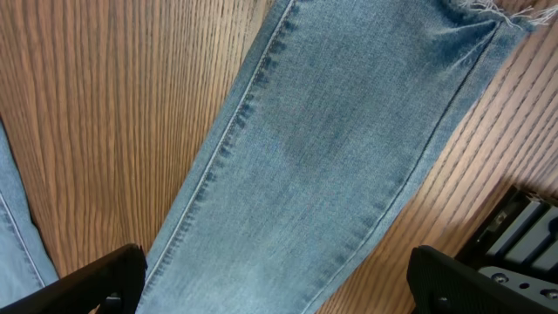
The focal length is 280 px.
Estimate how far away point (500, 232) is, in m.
0.20
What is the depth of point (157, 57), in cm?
19.1
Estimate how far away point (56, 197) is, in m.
0.27
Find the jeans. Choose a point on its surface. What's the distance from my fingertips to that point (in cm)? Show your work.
Where the fingertips would meet: at (275, 259), depth ≈ 9.5 cm
Jeans: at (367, 73), depth ≈ 17.7 cm
Ahead = object depth - fingertip depth = 17.7 - 9.5 = 8.2 cm
Right of the fingertips ≈ 5.7 cm
Down from the fingertips ≈ -8.6 cm
Straight-line distance = sqrt(ahead^2 + right^2 + down^2) = sqrt(8.2^2 + 5.7^2 + (-8.6)^2) = 13.2 cm
